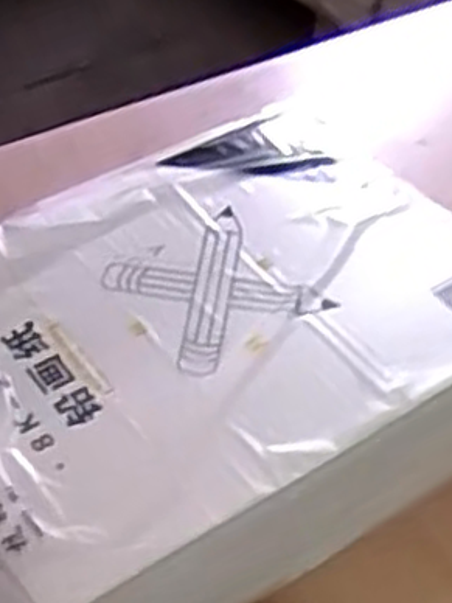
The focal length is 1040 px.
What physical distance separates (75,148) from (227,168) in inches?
11.49

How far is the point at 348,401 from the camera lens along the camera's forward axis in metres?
0.608

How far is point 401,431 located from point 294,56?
0.557 meters

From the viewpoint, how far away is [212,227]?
0.710 m

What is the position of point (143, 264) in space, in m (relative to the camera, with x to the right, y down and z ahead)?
(-0.054, -0.023, 0.686)

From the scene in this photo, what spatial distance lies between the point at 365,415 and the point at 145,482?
13.6 centimetres

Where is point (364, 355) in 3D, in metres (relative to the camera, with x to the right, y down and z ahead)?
(0.082, 0.033, 0.632)

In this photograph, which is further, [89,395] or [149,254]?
[149,254]

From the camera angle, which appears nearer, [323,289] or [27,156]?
[323,289]

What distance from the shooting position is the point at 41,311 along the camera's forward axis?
0.648m

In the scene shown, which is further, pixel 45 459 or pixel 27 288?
pixel 27 288

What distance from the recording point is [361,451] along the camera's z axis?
1.948 ft

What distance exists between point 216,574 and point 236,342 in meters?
0.143

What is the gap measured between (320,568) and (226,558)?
4.19 inches

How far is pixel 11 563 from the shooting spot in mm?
526

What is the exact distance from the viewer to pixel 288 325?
0.646 m

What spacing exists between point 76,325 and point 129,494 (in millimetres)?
134

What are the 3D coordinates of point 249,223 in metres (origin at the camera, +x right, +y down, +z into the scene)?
(0.015, -0.052, 0.715)

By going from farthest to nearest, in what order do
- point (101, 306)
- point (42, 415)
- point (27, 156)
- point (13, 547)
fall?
point (27, 156) → point (101, 306) → point (42, 415) → point (13, 547)

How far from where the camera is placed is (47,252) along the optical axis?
692mm

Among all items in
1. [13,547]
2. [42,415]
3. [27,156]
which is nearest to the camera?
[13,547]

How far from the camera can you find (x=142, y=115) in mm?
1021

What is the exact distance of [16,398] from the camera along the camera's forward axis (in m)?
0.603
